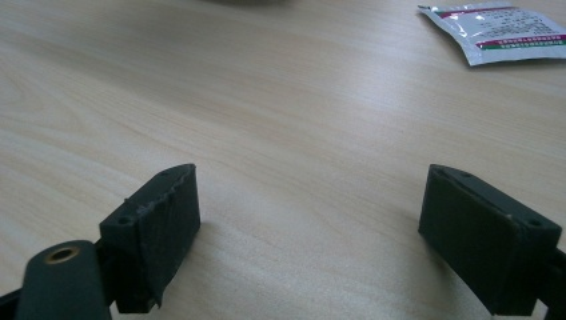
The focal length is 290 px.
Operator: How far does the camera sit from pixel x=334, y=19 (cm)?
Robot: Depth: 20.5 centimeters.
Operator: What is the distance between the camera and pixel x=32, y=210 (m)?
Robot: The depth is 0.106 meters.
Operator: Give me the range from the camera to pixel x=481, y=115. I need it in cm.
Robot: 13.9 centimeters.
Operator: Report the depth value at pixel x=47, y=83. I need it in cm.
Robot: I'd say 15.7 centimeters.
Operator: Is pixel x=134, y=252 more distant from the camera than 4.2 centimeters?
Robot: yes
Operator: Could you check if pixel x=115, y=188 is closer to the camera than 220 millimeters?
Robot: yes
